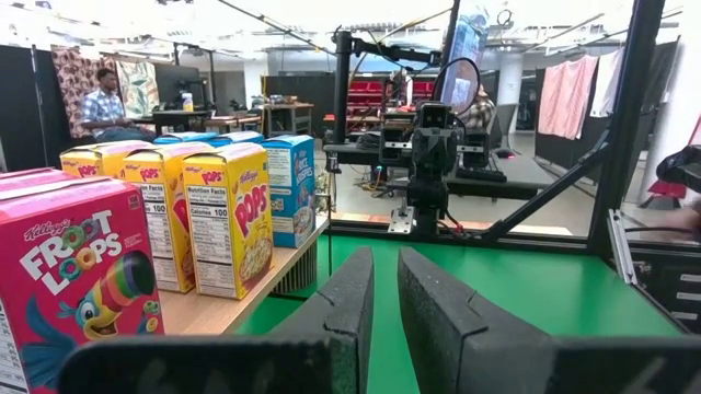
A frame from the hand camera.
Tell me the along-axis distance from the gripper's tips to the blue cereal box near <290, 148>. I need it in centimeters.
Approx. 26.4 centimeters.
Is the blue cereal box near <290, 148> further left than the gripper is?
Yes.
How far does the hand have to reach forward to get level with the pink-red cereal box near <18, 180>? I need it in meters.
Approx. 0.091 meters.
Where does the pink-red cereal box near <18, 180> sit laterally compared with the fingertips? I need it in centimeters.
19.8 centimeters to the left.
